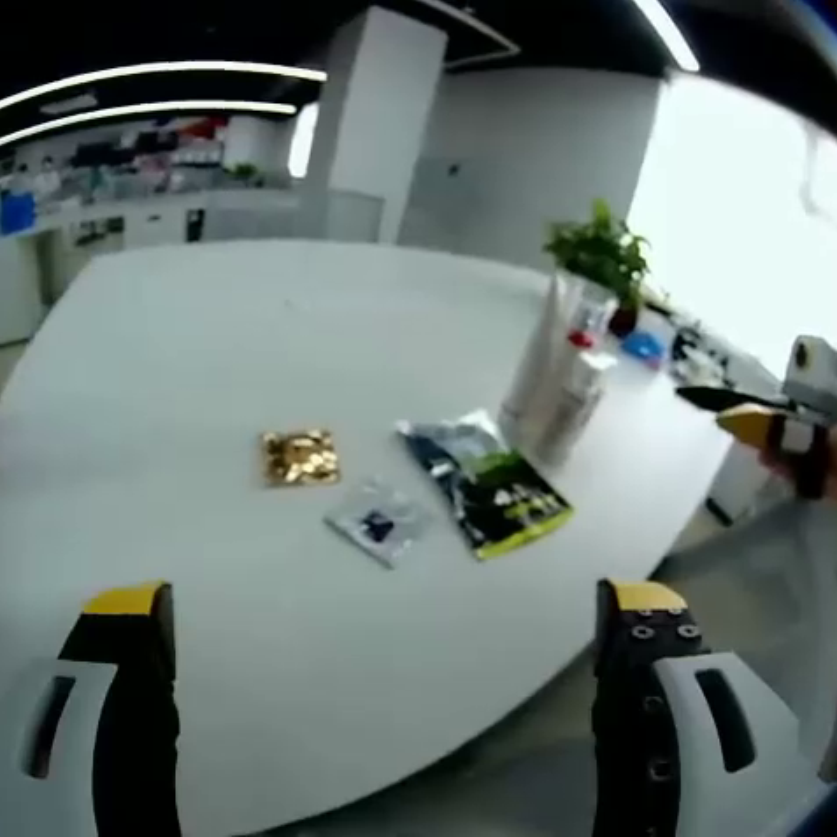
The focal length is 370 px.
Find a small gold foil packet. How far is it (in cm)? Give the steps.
Pixel: (299, 458)
Opposite edges: (264, 459), (336, 456)
Size in pixels = sqrt((336 - 264)**2 + (459 - 456)**2) = 72 px
Real size ~ 6.2 cm
Depth = focal length * real size / size in pixels = 370 * 6.2 / 72 = 31.9 cm
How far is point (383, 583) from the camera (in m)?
0.233
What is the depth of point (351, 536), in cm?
25.8
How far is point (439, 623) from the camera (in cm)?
21.5
